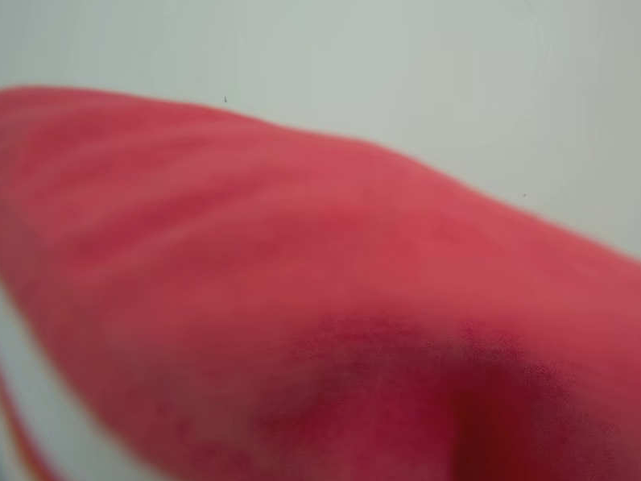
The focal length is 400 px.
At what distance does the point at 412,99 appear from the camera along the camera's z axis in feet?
2.051

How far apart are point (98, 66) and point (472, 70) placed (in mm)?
536

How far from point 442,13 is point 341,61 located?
0.551ft

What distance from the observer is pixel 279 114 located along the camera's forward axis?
61.4 cm

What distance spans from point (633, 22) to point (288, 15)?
564mm

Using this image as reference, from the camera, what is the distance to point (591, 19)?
60.3cm

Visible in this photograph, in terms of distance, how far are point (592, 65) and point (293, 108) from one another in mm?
505

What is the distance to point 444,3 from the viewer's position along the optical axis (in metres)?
0.584

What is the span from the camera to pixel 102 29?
1.832 feet

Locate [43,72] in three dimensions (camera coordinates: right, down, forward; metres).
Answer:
(-0.361, -0.219, 0.567)

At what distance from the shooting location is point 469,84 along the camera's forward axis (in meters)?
0.623

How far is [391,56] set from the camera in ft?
1.977

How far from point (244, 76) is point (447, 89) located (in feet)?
1.014

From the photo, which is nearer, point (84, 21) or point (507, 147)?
point (84, 21)

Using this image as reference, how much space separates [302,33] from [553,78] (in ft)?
1.357

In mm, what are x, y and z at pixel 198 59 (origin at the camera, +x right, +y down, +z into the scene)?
(-166, -248, 581)

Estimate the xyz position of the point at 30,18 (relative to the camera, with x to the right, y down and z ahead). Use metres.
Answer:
(-0.365, -0.280, 0.546)

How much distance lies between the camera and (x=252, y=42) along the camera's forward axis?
58.1 centimetres

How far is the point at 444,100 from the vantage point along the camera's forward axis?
24.75 inches
